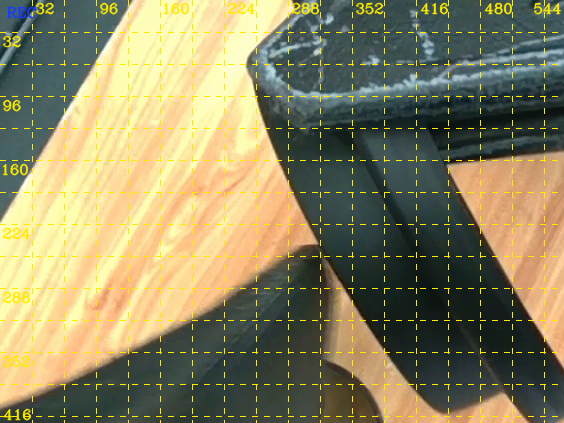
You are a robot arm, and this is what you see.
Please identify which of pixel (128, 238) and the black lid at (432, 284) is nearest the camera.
black lid at (432, 284)
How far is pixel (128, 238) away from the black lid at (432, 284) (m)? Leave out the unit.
0.359
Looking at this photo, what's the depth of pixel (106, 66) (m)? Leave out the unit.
0.445
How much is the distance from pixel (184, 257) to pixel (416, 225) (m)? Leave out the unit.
0.361
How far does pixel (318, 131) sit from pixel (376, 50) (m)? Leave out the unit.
0.012
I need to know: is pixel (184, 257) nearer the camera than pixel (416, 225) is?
Nope.
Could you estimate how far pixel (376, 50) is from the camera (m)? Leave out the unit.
0.100
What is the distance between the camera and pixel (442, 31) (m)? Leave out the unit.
0.099
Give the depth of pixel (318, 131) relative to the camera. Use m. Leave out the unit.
0.103
